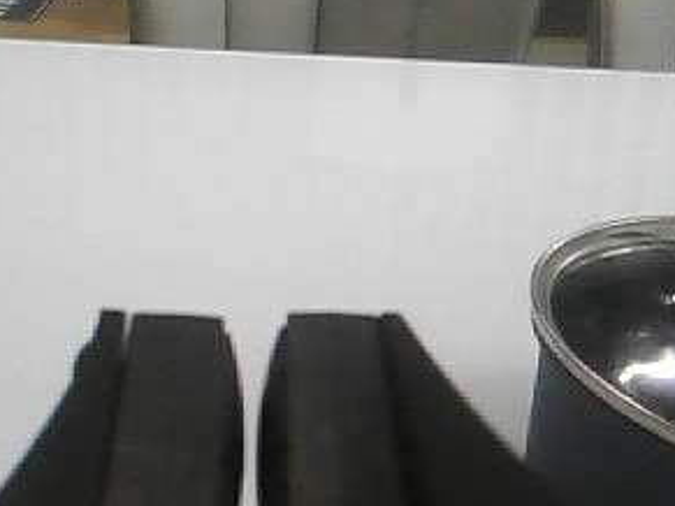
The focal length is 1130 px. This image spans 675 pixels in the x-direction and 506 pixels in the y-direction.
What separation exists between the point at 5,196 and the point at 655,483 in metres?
0.42

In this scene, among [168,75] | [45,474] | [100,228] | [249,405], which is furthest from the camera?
[168,75]

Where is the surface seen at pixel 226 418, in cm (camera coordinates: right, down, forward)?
(-1.0, 1.4, 9.9)

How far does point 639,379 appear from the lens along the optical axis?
13.57 inches

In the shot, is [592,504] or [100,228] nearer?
[592,504]

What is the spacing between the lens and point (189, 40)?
1285 millimetres

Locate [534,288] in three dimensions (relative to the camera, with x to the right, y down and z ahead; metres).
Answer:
(0.065, 0.011, 0.386)

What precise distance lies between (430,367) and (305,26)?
4.237ft

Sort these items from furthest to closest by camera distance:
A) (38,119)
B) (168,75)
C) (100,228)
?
1. (168,75)
2. (38,119)
3. (100,228)

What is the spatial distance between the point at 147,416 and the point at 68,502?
0.01 m

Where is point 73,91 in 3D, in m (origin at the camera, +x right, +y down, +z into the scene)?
(-0.188, -0.114, 0.791)

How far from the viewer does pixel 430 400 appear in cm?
10.0

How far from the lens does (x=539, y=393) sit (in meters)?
0.39

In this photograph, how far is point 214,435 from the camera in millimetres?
96

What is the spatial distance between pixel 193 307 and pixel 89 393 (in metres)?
0.44

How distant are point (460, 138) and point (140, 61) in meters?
0.27

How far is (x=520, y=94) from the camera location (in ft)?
2.80

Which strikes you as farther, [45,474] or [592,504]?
[592,504]

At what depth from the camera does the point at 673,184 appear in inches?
28.32

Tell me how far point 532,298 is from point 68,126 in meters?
0.43

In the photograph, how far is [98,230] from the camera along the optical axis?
1.977 ft

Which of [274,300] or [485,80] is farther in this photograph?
[485,80]

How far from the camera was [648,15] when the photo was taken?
129.2cm
